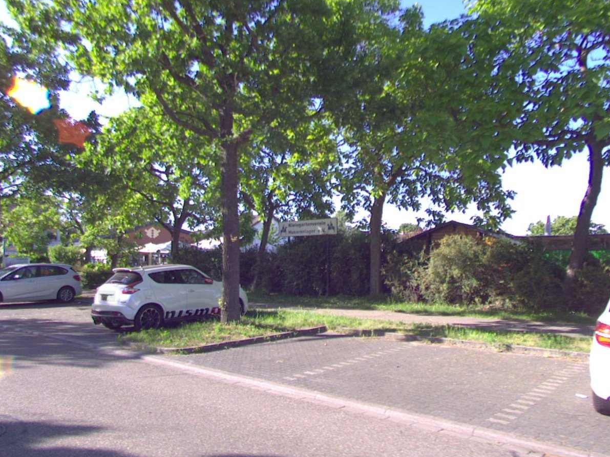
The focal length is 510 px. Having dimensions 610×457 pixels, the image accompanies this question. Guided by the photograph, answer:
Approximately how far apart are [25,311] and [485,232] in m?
16.2

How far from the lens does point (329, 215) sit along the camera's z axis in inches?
902

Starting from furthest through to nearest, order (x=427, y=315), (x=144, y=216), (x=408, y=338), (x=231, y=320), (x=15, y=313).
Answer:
(x=144, y=216), (x=15, y=313), (x=427, y=315), (x=231, y=320), (x=408, y=338)

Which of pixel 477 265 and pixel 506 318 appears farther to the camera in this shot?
pixel 477 265

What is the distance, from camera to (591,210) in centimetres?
1377

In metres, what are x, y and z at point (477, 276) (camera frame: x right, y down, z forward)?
(5.30, 1.42, 15.65)

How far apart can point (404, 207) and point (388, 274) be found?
5.92 m

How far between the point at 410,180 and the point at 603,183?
942cm

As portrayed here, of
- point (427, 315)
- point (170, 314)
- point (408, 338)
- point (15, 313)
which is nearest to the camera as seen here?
point (408, 338)

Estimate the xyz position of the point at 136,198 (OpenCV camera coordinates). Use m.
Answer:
(-9.33, -1.63, 28.39)

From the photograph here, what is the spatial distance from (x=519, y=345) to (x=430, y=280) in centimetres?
729

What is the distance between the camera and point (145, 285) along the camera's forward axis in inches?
455

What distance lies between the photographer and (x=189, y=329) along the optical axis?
10.8 m

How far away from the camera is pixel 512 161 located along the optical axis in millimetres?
10654

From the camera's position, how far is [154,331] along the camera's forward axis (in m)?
10.5

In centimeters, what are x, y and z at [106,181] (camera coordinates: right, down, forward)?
(-805, -183, 2087)

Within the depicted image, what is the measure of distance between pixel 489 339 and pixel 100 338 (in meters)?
8.06

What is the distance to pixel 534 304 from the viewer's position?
13.9 metres

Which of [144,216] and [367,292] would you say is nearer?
[367,292]

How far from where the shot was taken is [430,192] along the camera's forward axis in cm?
2237

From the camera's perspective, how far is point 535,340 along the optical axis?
9.33 meters

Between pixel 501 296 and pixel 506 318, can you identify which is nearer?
pixel 506 318

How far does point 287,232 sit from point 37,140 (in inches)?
467
